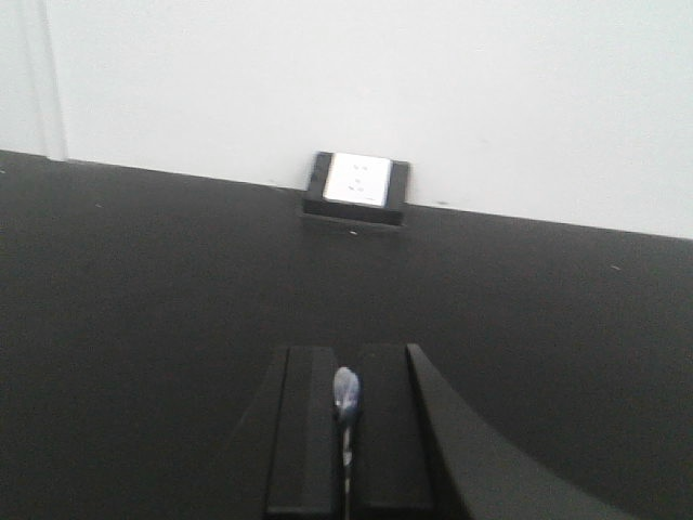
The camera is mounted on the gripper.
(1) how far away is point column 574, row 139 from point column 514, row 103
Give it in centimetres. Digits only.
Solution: 9.9
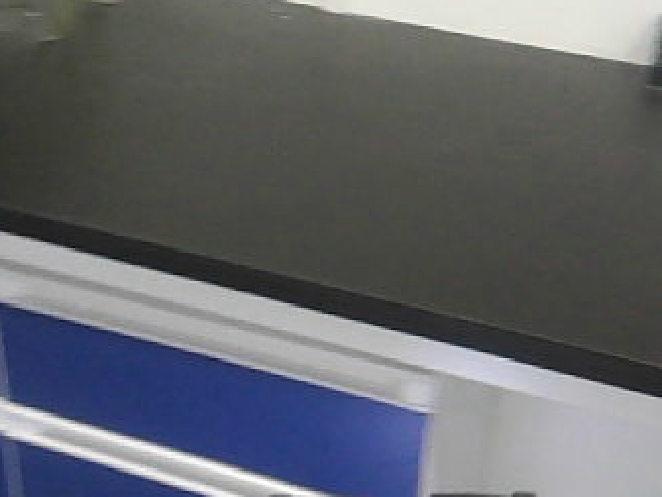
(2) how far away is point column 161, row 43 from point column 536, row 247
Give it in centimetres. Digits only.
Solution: 58.1
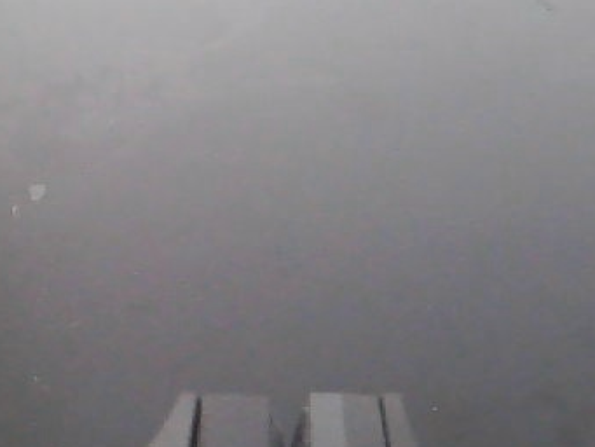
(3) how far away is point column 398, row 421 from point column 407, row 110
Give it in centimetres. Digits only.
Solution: 40.1
